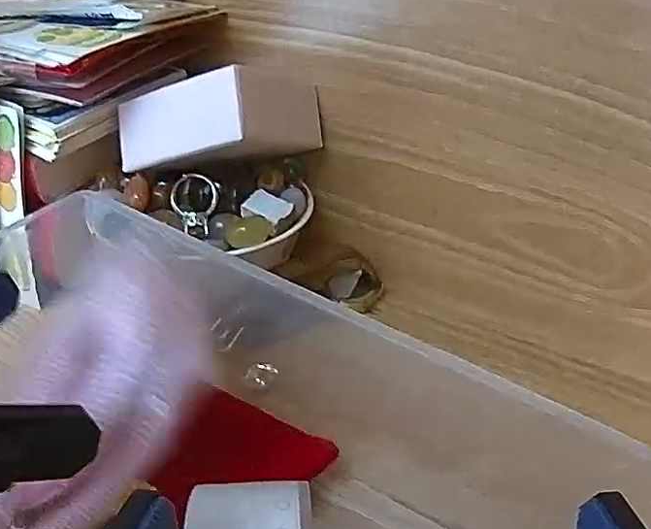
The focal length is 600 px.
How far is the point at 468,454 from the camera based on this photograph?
17.9cm

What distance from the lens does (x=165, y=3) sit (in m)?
0.277

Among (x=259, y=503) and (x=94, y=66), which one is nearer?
(x=259, y=503)

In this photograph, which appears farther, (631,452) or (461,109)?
(461,109)

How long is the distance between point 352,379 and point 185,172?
0.447ft

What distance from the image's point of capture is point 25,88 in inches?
9.61

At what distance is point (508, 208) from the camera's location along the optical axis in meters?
0.279

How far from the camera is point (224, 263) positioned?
0.206 m

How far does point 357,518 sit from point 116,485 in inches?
3.56

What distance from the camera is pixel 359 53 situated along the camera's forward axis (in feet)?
0.919

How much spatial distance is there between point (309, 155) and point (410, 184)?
0.057 metres

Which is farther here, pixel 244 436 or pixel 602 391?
pixel 602 391

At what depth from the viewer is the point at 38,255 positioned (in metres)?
0.238

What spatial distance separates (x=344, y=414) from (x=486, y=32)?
0.175m

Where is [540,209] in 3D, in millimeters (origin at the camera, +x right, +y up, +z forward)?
(101, 28, 271)

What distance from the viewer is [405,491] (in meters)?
0.206

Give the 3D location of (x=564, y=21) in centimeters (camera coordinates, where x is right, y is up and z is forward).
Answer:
(9.9, 10.8, 23.0)
